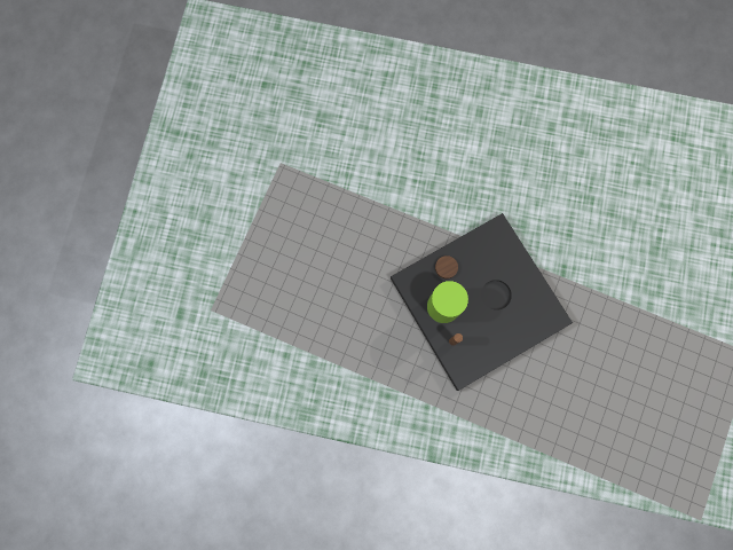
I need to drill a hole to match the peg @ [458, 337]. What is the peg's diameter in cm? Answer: approx. 1.1 cm
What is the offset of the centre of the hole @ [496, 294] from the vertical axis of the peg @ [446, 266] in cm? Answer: approx. 7.6 cm
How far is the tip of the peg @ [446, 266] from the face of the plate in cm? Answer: approx. 0.7 cm
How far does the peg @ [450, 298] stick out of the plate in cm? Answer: approx. 6.8 cm
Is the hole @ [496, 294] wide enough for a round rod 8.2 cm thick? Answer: no
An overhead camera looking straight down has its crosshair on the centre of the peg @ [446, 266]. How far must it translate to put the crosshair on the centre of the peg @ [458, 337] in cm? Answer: approx. 10.0 cm
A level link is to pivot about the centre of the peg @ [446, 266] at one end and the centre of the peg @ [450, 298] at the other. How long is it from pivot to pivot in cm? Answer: approx. 5.3 cm
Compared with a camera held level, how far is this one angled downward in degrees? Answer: approx. 79°
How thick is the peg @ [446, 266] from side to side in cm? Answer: approx. 3.0 cm
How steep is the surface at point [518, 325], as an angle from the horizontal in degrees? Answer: approx. 0°
